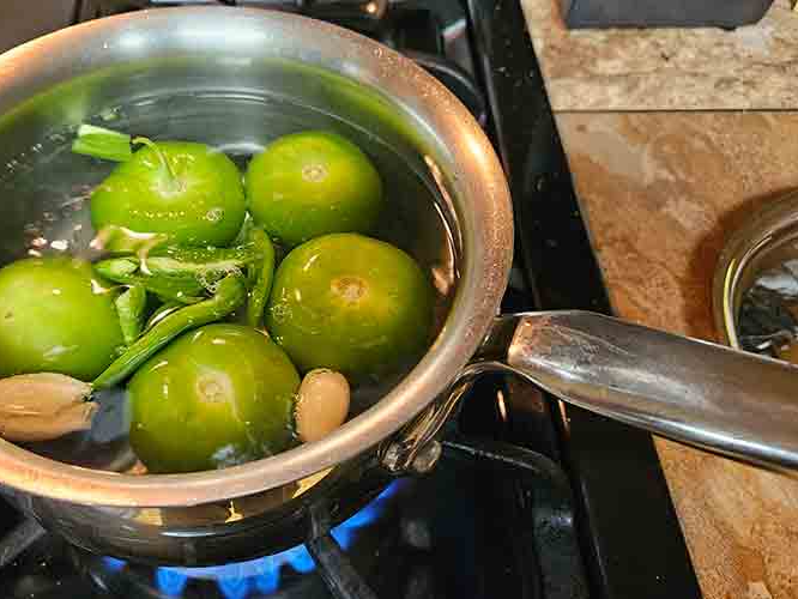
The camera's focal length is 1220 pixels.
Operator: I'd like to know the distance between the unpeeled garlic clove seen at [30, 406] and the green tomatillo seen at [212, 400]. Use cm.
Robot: 5.4
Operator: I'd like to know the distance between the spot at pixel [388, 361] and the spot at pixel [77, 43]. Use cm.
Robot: 14.3
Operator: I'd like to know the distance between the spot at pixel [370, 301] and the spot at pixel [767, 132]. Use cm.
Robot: 24.7
